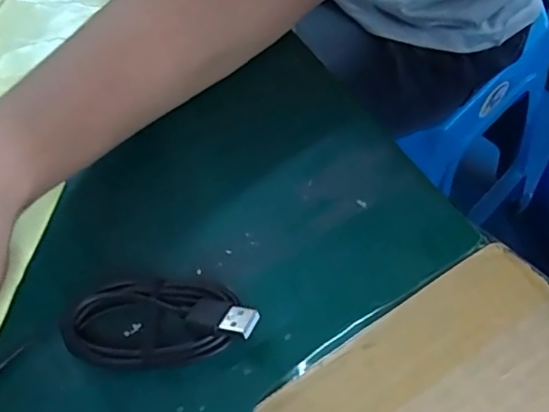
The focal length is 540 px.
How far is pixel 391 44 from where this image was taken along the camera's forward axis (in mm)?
459

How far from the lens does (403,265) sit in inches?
9.87

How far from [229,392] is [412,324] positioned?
0.083m

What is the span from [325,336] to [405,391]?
4.0cm

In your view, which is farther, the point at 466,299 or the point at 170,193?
the point at 170,193

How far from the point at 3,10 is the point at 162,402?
273mm

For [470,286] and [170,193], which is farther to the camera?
[170,193]

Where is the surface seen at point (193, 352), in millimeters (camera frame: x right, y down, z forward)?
(-33, 60, 229)

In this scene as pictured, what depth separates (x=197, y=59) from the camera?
0.908ft

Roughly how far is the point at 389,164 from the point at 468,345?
0.311 ft

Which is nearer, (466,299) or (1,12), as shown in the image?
(466,299)

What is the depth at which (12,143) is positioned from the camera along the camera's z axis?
23.9 cm

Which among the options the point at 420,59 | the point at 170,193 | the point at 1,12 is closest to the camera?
the point at 170,193

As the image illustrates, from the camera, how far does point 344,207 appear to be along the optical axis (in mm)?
267

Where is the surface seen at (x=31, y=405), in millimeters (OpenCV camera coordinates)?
(-101, 83, 240)

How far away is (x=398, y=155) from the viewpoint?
0.905ft

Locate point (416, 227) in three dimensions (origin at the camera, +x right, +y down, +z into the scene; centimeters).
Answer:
(6.8, 1.0, 25.6)

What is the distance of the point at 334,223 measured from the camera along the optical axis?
0.264m

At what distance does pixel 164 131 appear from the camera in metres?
0.291

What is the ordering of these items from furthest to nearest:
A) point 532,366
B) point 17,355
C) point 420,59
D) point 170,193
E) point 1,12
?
point 420,59 → point 1,12 → point 170,193 → point 17,355 → point 532,366

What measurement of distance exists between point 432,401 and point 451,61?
13.20 inches

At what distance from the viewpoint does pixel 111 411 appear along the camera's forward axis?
23.7 centimetres
